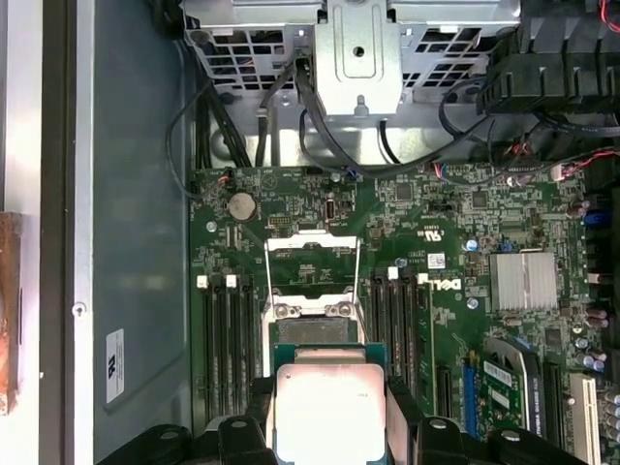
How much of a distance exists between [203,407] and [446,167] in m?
0.256

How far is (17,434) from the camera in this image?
0.300 meters

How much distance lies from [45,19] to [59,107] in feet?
0.109

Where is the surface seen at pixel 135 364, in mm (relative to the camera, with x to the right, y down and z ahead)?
(-88, 65, 195)

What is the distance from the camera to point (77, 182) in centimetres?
13.9

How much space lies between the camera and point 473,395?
0.274 m

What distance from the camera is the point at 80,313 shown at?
0.137 m

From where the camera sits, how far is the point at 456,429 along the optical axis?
0.104 meters

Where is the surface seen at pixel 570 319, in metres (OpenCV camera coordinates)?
(0.199, 0.063, 0.289)

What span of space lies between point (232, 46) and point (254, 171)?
0.089 m

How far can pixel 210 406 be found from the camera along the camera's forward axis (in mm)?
280

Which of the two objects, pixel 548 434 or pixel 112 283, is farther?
pixel 548 434

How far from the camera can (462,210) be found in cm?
29.2

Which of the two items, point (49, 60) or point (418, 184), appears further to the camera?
point (418, 184)

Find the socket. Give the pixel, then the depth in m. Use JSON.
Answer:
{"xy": [310, 332], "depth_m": 0.283}

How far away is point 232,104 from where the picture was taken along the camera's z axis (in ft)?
1.022

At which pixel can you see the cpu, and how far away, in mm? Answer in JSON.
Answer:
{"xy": [329, 412], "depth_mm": 147}

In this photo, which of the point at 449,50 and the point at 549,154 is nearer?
the point at 449,50

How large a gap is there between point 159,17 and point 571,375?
374 millimetres
